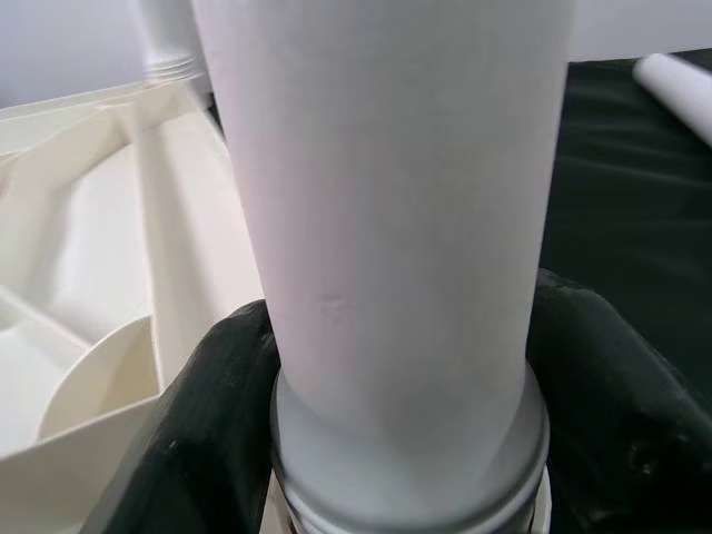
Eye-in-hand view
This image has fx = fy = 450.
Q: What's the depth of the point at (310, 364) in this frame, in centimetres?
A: 5.7 cm
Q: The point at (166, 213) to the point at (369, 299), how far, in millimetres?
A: 242 mm
